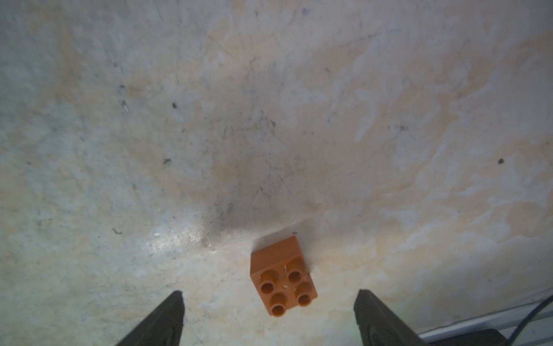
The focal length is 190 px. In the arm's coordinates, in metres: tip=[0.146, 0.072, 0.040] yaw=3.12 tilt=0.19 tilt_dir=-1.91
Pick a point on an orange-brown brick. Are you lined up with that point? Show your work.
Orange-brown brick: at (279, 273)
Where the gripper would land: (273, 273)
Gap right in the image ≈ 0.003 m
Gap up in the image ≈ -0.001 m
Image right, in the arm's axes = (cos(yaw), sin(yaw)) = (cos(3.12), sin(3.12)) = (-1.000, 0.022)
Image up, in the arm's axes = (-sin(yaw), cos(yaw)) = (-0.022, -1.000)
Move = gap right × image right + gap up × image up = 0.003 × (-1.000, 0.022) + (-0.001) × (-0.022, -1.000) = (-0.003, 0.001) m
New position = tip + move = (0.146, 0.072) + (-0.003, 0.001) = (0.143, 0.073) m
Length of the move = √((-0.003)² + 0.001²) = 0.003 m
Lined up (within 0.02 m)? 0.003 < 0.02, so yes
